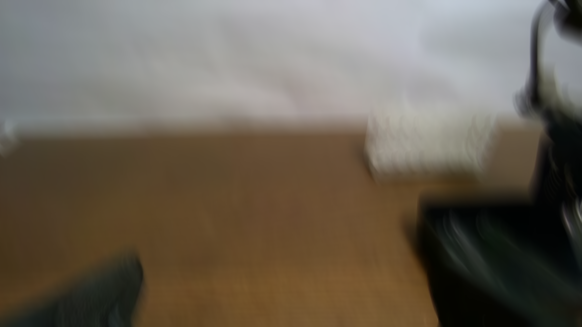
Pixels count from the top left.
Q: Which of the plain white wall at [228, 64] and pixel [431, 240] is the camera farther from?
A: The plain white wall at [228, 64].
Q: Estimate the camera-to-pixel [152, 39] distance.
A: Roughly 53.5 cm.
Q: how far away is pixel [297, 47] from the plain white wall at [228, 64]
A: Roughly 13.5 cm.
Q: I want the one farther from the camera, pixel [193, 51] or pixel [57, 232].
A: Pixel [193, 51].
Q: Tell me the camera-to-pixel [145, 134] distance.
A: Roughly 60.0 cm.
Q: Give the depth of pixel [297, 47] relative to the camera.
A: Roughly 55.3 cm.
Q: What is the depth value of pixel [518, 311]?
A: Roughly 6.3 cm.
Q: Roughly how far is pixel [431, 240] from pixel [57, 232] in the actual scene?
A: Roughly 43.6 cm.
